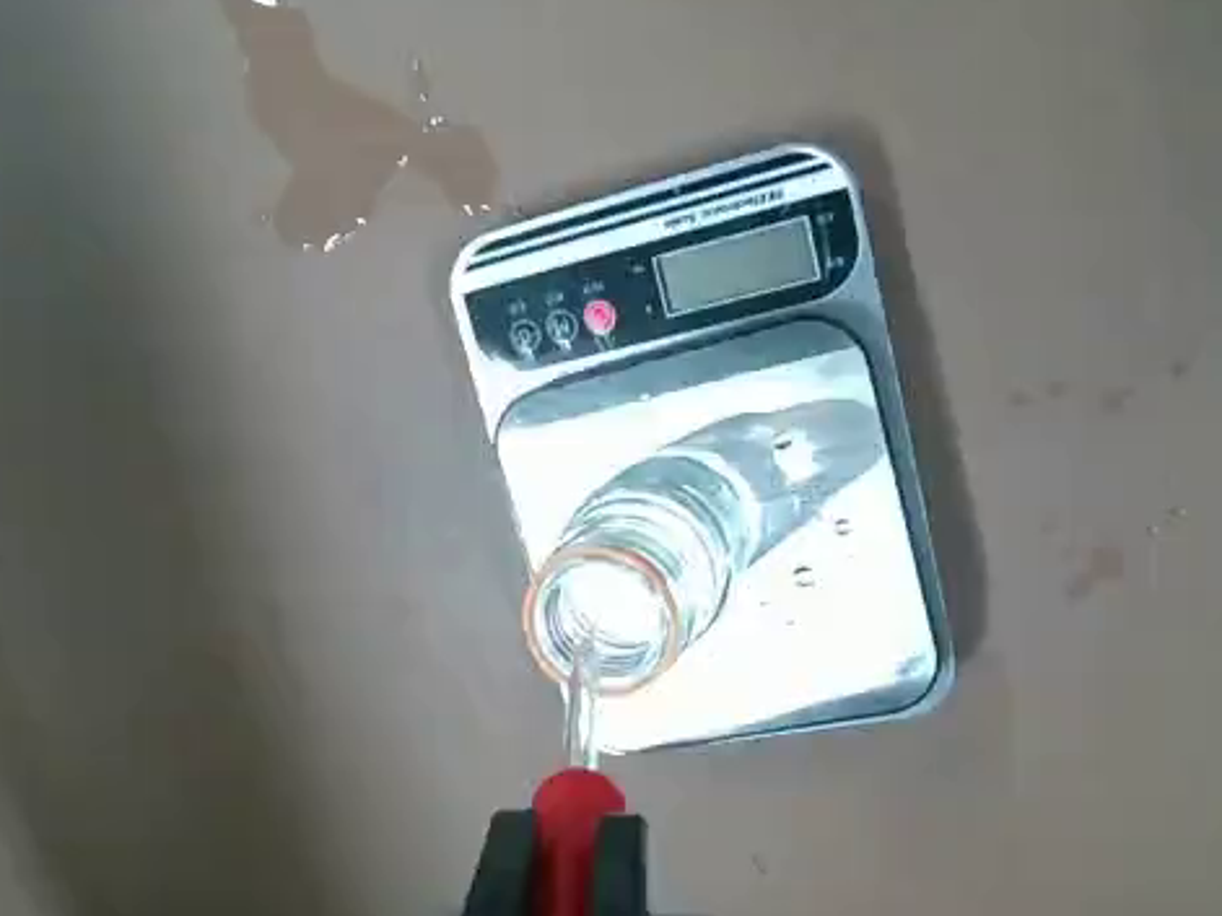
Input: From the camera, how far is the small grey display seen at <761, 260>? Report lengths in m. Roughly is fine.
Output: 0.34 m
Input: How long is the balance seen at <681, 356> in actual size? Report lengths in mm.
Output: 200 mm
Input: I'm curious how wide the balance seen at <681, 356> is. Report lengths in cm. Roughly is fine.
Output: 14 cm
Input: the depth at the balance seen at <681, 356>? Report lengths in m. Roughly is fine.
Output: 0.34 m
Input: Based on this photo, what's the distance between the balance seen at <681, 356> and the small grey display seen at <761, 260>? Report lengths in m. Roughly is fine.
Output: 0.04 m
